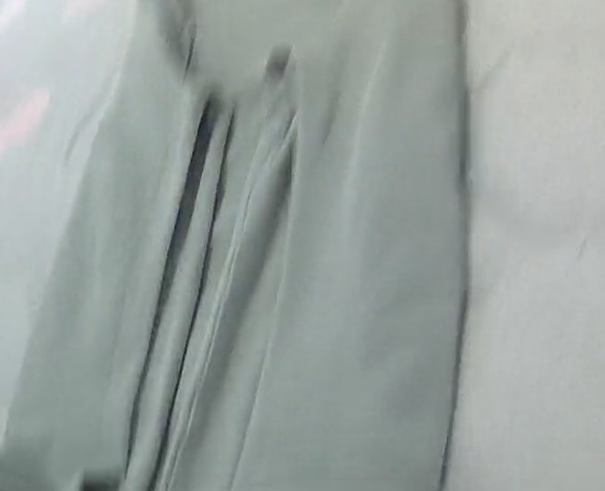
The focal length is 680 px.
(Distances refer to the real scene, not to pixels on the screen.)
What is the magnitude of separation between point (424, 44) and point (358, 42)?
0.039 metres

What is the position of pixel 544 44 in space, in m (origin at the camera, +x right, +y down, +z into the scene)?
(0.124, -0.104, 0.318)

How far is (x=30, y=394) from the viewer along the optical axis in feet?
1.123

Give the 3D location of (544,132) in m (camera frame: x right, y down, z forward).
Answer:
(0.110, -0.054, 0.291)

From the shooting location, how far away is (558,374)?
23.3 cm

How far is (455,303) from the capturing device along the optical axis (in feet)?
0.874

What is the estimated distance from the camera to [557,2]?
1.082 feet

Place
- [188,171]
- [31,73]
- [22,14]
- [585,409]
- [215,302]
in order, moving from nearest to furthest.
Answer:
[585,409] → [215,302] → [188,171] → [31,73] → [22,14]

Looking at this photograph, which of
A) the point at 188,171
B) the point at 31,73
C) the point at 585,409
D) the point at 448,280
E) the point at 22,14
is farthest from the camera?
the point at 22,14

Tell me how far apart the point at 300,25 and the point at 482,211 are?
0.198 meters

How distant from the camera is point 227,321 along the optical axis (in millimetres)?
304

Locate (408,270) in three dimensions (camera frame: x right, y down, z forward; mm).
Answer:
(43, 9, 277)

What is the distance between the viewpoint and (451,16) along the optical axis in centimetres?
35.8

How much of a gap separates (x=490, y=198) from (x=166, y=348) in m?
0.165

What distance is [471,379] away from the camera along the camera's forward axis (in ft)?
0.811

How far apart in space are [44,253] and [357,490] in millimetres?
289

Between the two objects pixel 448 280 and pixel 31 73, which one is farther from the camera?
pixel 31 73

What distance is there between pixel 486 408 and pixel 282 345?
0.295 feet

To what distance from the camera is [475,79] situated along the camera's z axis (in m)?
0.327

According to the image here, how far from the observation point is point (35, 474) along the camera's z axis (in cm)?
31.0

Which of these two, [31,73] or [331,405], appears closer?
[331,405]

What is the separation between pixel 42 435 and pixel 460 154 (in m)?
0.250

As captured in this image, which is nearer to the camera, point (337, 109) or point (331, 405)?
point (331, 405)
